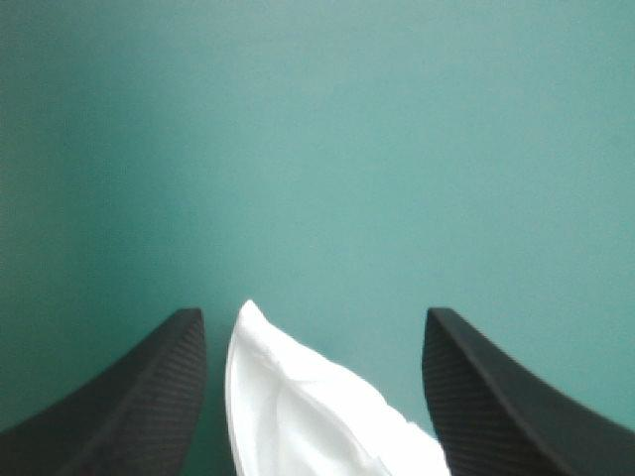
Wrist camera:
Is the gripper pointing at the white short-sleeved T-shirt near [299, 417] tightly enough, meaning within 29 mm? nope
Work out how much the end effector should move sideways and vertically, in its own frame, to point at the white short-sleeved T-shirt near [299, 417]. You'd move 0.7 cm to the left and 6.4 cm down.
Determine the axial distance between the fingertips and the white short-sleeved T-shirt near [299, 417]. Something like 4.3 cm.
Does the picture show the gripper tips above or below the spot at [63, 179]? The gripper tips appear below the spot at [63, 179] in the picture.
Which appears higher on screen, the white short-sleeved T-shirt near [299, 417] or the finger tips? In the camera image, the finger tips appear higher than the white short-sleeved T-shirt near [299, 417].
